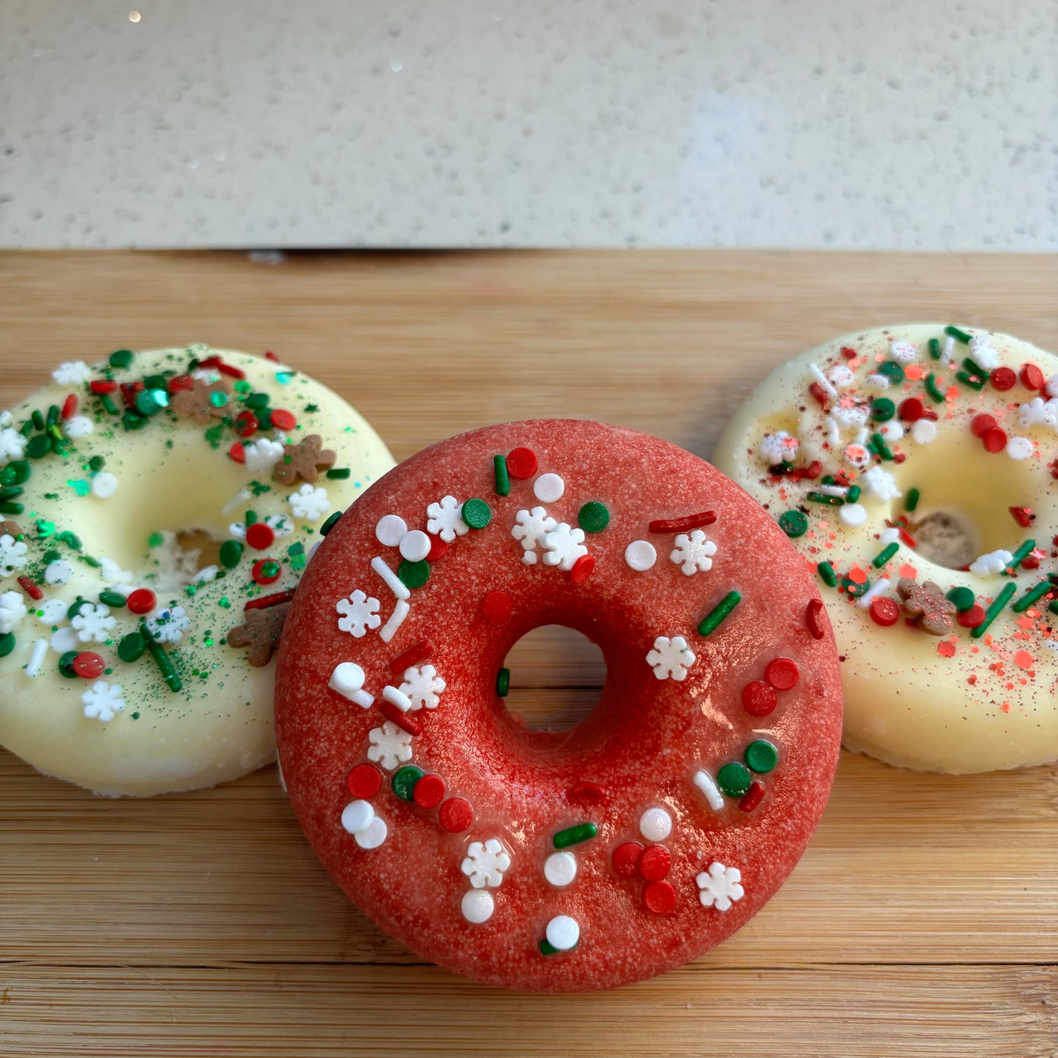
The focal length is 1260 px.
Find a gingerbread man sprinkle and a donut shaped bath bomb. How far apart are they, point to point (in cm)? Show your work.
Gingerbread man sprinkle: at (926, 605), depth ≈ 17.6 cm
Donut shaped bath bomb: at (602, 784), depth ≈ 16.1 cm
Difference across the image ≈ 5.1 cm
Depth difference = 17.6 − 16.1 = 1.5 cm
Straight-line distance = √(difference across the image² + depth difference²) = √(5.1² + 1.5²) = 5.3 cm
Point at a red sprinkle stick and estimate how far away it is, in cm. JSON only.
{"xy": [684, 523], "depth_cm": 16.1}
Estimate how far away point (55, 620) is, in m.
0.179
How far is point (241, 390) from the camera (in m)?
0.194
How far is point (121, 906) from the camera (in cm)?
18.3
